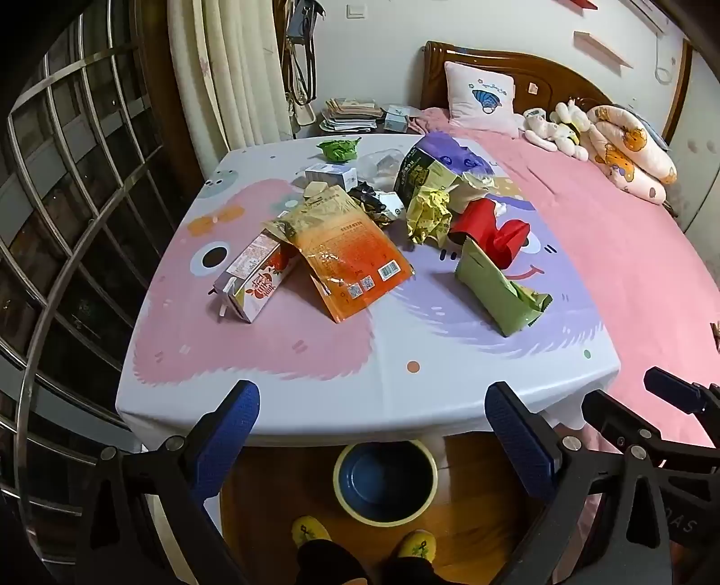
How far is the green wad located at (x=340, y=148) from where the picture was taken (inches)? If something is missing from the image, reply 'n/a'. 19.6 in or so.
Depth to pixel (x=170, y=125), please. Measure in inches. Close to 22.1 in.
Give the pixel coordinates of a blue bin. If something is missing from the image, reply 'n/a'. (x=384, y=481)
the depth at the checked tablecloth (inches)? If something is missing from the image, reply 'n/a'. n/a
